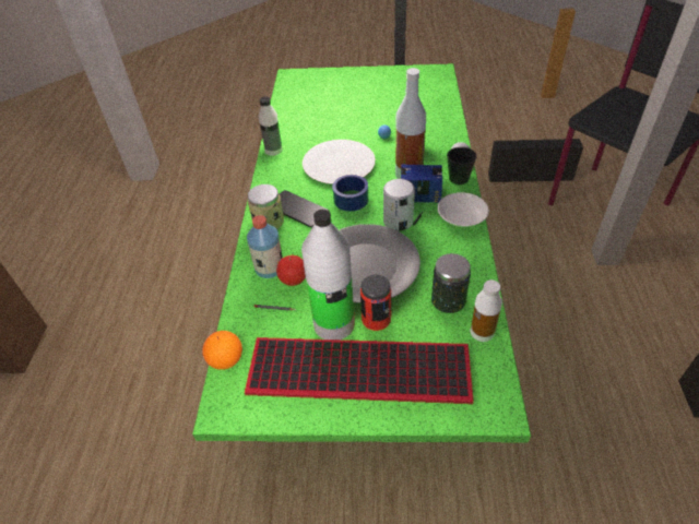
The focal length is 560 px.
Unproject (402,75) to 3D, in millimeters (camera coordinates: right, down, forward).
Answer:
(180, -634, 1893)

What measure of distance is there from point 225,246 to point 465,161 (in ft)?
4.673

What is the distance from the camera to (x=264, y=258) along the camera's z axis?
123.4cm

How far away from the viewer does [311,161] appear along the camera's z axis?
156.7 centimetres

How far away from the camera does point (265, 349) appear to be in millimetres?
1129

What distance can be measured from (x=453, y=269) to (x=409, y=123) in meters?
0.436

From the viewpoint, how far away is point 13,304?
208.7 centimetres

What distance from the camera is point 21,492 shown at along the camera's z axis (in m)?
1.829

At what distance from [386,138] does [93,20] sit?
1.539 metres

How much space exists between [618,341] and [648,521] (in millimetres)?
667

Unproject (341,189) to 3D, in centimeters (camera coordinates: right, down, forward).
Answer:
(-2.2, -19.2, 147.0)

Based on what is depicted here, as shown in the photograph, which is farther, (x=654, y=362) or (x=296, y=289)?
(x=654, y=362)

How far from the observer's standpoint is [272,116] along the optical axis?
60.19 inches

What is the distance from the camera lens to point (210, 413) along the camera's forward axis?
1.053 metres

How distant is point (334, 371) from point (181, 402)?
45.43 inches

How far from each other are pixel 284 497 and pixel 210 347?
0.918 meters

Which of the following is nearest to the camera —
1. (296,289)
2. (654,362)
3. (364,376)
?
(364,376)

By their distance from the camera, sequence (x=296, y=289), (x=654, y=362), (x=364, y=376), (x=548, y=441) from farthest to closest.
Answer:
(x=654, y=362)
(x=548, y=441)
(x=296, y=289)
(x=364, y=376)

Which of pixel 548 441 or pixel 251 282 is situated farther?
pixel 548 441

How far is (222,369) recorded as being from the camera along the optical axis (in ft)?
3.593

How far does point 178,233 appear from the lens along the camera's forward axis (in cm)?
266.0

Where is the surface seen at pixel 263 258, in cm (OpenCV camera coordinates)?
(-19.0, -0.8, 123.4)
